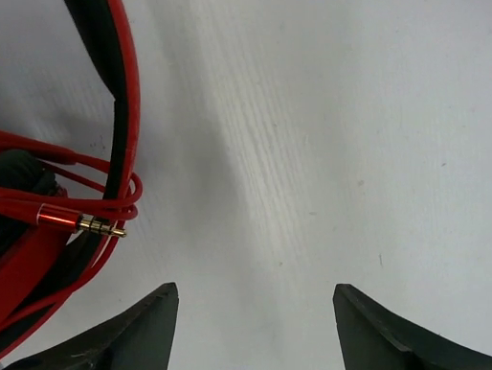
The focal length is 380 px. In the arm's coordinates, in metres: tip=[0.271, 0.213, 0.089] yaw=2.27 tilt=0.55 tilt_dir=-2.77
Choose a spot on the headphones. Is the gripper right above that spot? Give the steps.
Headphones: at (16, 267)
Spot straight below the gripper: (225, 208)
Error right in the picture ≈ -0.081 m
Error up in the picture ≈ 0.015 m (as if seen from straight overhead; perspective puts the point's pixel below the landing spot)
Picture right, in the arm's axes = (cos(yaw), sin(yaw)) = (cos(2.27), sin(2.27)) = (-0.644, 0.765)
Picture up, in the arm's axes = (-sin(yaw), cos(yaw)) = (-0.765, -0.644)
Move = error right × picture right + error up × picture up = -0.081 × (-0.644, 0.765) + 0.015 × (-0.765, -0.644) = (0.041, -0.072) m
Target = tip + move = (0.271, 0.213) + (0.041, -0.072) = (0.312, 0.141) m
Length of the move = √(0.041² + (-0.072)²) = 0.083 m
Lined up (within 0.02 m)? 0.083 ≥ 0.02, so no
